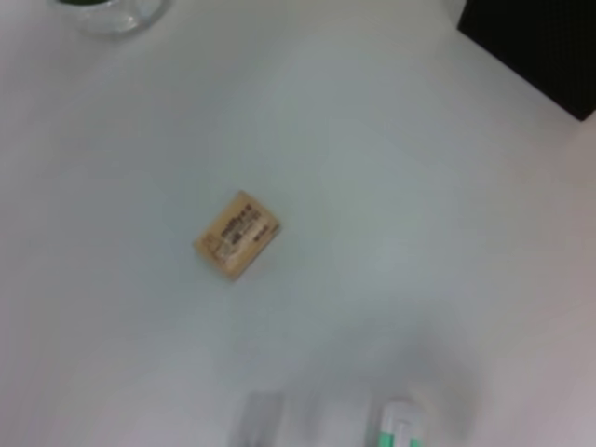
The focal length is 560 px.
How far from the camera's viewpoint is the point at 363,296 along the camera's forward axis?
23.3 centimetres

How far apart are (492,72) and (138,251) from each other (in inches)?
6.87

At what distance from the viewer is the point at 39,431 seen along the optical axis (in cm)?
22.7

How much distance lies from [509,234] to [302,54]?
0.122 m

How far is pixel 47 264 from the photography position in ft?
0.797

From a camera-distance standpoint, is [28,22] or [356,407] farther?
[28,22]

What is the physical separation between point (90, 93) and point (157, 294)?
0.100 meters

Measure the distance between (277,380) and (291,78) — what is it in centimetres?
13.3

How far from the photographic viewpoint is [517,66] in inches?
9.78

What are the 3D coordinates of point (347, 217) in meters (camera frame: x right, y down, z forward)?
(0.019, -0.003, 0.241)

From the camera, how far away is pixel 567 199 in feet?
0.781

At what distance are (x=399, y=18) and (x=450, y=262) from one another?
11.6 cm

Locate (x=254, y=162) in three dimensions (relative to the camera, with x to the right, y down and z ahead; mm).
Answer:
(-22, -28, 249)

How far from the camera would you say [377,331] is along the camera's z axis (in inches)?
9.01

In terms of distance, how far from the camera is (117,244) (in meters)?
0.243

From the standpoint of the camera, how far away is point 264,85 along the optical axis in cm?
25.8

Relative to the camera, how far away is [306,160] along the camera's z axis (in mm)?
248

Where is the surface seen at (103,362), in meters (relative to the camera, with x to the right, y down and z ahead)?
(-0.082, 0.056, 0.232)

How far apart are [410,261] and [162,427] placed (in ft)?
0.393

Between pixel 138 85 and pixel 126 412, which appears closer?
pixel 126 412
